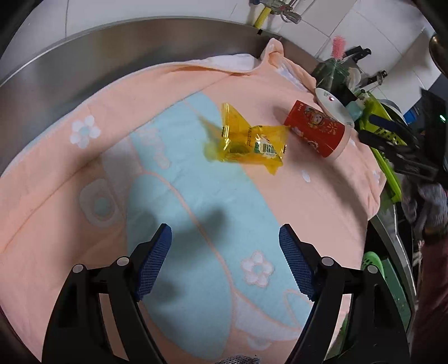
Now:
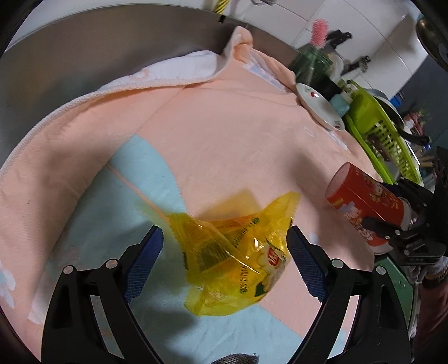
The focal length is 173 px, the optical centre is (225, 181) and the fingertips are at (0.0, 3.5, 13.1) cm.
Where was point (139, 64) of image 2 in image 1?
[204, 55]
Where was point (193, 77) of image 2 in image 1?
[237, 68]
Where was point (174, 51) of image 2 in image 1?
[225, 51]
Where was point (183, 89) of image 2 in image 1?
[230, 75]
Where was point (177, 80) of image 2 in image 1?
[227, 68]
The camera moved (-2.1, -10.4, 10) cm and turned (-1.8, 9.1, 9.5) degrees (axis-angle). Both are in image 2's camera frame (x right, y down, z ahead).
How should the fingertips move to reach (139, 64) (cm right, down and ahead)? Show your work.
Same point in image 1: (204, 55)
Lens distortion: too large to triangulate
Estimated depth: about 15.9 cm
Right of the camera: about -10.7 cm
Down from the camera: about -14.6 cm
From the fingertips = (right, down, depth) - fingertips = (-10.7, -14.6, 15.9) - (0.0, 3.5, 13.1) = (-10.7, -18.1, 2.8) cm
Between the fingers? no
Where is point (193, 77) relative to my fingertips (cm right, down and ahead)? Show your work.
Same point in image 1: (237, 68)
Lens distortion: too large to triangulate
Estimated depth: about 19.6 cm
Right of the camera: about -4.2 cm
Down from the camera: about -13.8 cm
From the fingertips = (right, down, depth) - fingertips = (-4.2, -13.8, 19.6) - (0.0, 3.5, 13.1) = (-4.2, -17.3, 6.5) cm
Between the fingers? no
